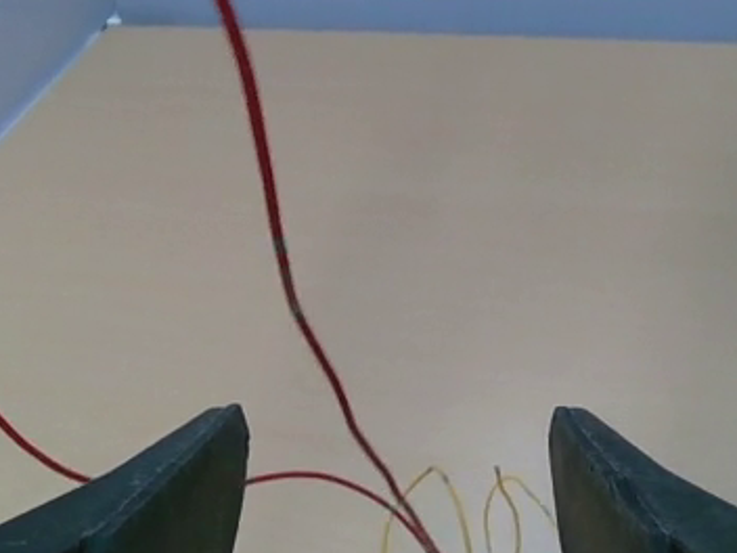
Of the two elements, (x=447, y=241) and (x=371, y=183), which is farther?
(x=371, y=183)

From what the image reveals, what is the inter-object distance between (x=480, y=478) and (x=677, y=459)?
9.6 cm

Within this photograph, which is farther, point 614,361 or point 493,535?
point 614,361

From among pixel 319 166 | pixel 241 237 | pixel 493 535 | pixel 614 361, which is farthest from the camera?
pixel 319 166

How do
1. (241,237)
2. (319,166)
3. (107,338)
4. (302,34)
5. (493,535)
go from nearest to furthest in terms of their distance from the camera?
(493,535) → (107,338) → (241,237) → (319,166) → (302,34)

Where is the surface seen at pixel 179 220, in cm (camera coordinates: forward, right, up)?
(57.9, -13.0, 3.7)

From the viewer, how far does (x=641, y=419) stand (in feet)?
1.316

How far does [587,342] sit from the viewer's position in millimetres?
441

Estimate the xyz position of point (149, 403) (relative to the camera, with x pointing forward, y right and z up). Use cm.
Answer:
(46.8, -12.3, -7.2)

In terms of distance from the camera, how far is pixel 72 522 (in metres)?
0.093

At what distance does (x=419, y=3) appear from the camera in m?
0.709

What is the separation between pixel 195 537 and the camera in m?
0.120

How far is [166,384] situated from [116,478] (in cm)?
37.9

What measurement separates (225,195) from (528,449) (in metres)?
0.297

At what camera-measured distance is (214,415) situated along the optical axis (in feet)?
0.451

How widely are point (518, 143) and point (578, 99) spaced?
0.066 meters

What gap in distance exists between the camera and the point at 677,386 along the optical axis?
411mm

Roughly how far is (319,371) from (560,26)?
0.387 m

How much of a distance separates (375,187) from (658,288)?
205 mm

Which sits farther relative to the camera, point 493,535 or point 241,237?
point 241,237

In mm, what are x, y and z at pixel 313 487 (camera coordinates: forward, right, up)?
(410, -28, -106)

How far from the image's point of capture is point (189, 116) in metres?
0.671

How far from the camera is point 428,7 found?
0.709m
